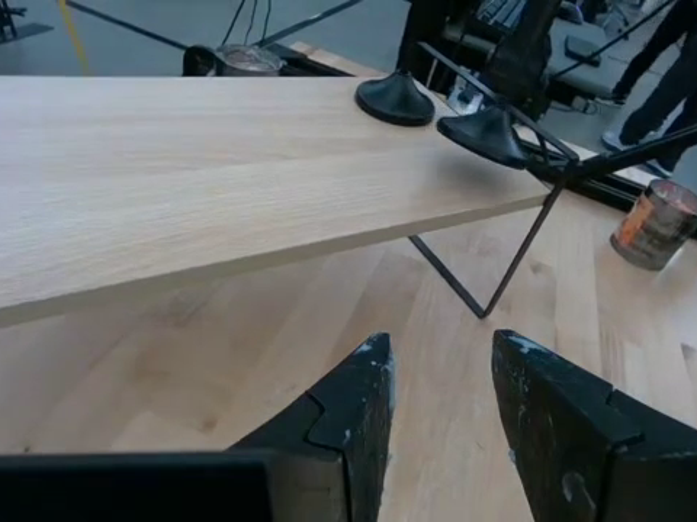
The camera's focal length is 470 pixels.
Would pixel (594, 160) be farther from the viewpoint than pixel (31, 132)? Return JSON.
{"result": true}
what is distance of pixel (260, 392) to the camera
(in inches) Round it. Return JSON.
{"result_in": 14}
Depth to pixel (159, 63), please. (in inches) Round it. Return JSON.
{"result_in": 100}
